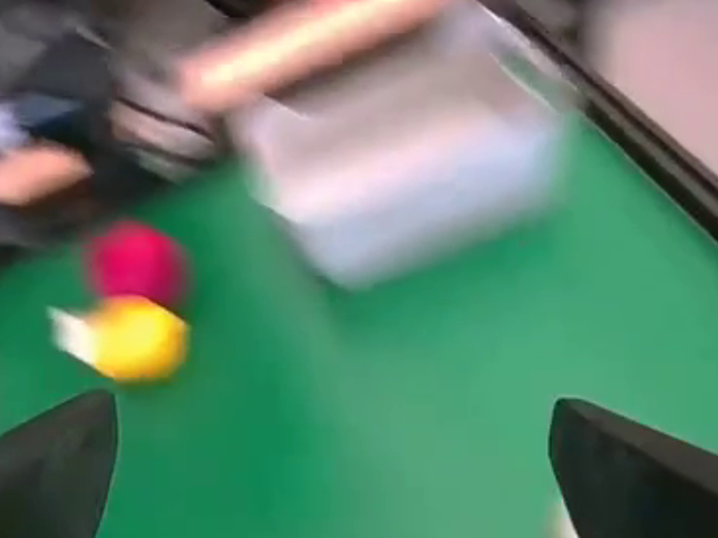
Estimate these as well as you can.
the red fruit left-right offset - 11.9 centimeters left
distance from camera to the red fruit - 46.7 centimeters
